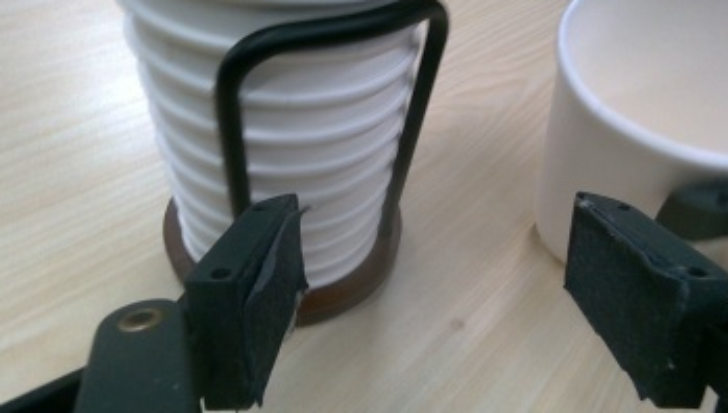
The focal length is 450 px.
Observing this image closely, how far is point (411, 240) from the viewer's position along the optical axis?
0.22m

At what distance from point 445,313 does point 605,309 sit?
0.389 ft

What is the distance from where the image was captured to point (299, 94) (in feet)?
0.37

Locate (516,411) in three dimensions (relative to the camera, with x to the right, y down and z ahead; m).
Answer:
(0.059, 0.080, 0.173)

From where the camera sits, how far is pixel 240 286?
0.07m

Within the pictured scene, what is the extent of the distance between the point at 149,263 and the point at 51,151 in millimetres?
93

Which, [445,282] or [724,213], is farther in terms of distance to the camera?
[445,282]

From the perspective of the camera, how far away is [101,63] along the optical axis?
29.2 centimetres

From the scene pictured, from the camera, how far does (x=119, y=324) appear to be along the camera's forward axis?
0.07 meters

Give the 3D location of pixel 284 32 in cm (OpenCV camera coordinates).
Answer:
(-1.7, -3.7, 9.6)

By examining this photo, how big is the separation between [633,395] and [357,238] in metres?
0.13

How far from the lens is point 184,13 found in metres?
0.10

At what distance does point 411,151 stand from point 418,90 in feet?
0.09

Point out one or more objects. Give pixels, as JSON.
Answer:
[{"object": "black wire holder", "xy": [316, 40]}]

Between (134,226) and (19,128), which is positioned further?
(19,128)

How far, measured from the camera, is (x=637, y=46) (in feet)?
0.59

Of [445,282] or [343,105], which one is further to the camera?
[445,282]

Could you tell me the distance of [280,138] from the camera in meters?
0.12
